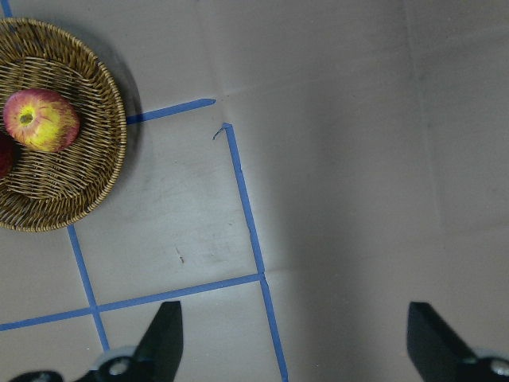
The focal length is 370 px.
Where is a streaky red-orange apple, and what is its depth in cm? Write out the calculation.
Location: (41, 119)
Edges: (41, 88), (41, 150)
Apparent span = 150 - 88 = 62 px
Physical span ≈ 6.9 cm
Distance from the camera = focal length × physical span / apparent span = 370 × 6.9 / 62 = 41.2 cm
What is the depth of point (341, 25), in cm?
43.5
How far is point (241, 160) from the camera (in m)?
0.463
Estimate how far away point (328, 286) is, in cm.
48.1
